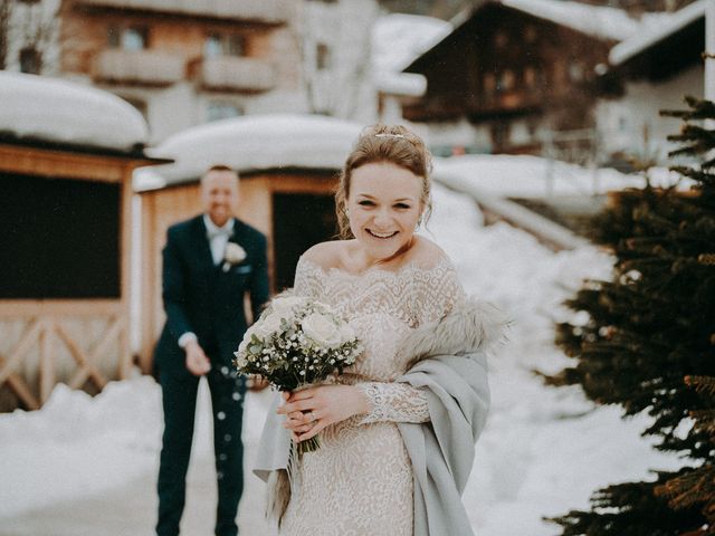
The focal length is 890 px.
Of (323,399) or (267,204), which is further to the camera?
(267,204)

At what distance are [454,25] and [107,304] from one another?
31859mm

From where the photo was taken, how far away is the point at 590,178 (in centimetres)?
2592

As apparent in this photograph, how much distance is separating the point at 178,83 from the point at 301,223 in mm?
25005

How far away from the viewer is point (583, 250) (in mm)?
15117

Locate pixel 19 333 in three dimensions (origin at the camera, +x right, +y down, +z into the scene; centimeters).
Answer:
(-375, 72, 987)

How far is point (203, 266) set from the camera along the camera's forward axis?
522 centimetres

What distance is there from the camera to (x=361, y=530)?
2361 mm

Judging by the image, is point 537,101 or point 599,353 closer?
point 599,353

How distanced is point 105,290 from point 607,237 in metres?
7.63

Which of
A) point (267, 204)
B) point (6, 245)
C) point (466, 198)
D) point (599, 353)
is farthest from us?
point (466, 198)

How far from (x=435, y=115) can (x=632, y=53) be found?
26703mm

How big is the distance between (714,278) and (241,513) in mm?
4058

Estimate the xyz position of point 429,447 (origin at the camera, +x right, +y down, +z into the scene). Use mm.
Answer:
(199, 496, 2463)

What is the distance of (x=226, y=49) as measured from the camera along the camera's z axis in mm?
36562

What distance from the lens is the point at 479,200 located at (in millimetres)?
20938

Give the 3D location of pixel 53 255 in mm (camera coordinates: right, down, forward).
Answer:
(-3532, -149, 10320)

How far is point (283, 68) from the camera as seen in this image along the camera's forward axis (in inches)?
1435

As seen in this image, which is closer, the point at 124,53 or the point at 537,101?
the point at 124,53

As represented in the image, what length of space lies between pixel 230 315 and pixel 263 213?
6.78 meters

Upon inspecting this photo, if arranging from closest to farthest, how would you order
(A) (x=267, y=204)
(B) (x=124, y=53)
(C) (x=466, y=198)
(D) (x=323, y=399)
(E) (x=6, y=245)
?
(D) (x=323, y=399) → (E) (x=6, y=245) → (A) (x=267, y=204) → (C) (x=466, y=198) → (B) (x=124, y=53)

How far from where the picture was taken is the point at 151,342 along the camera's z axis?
42.0 ft

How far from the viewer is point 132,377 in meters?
11.0
